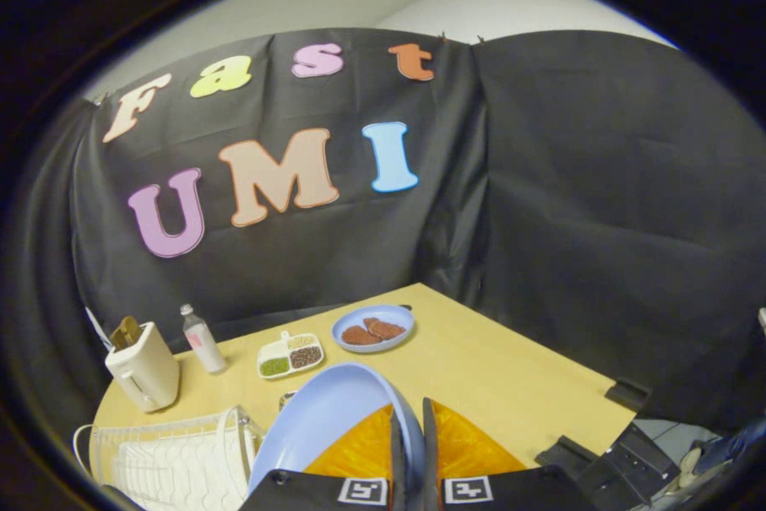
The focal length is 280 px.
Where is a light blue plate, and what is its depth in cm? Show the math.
Pixel: (393, 315)
Endpoints: (332, 336), (414, 322)
Size in the image = sqrt((414 - 332)^2 + (336 - 322)^2) = 83 px
True size ≈ 20.7 cm
Distance from the camera = focal length * true size / size in the image = 280 * 20.7 / 83 = 69.8 cm
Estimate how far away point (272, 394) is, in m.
0.468
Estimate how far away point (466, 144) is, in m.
1.003
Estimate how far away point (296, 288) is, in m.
0.882
